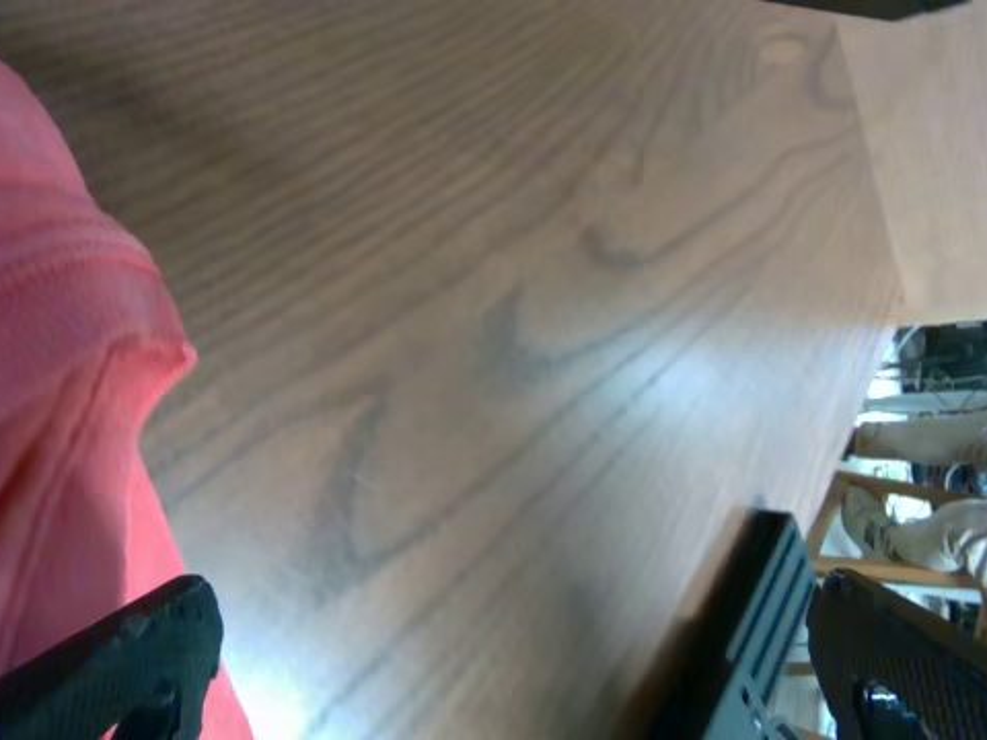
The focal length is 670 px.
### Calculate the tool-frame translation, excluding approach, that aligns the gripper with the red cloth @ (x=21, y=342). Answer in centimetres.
Left 9.4 cm, then up 2.2 cm.

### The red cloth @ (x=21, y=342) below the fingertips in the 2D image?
No.

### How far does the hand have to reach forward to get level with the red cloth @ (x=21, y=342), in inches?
Roughly 1.8 in.

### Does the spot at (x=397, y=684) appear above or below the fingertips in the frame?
Below.

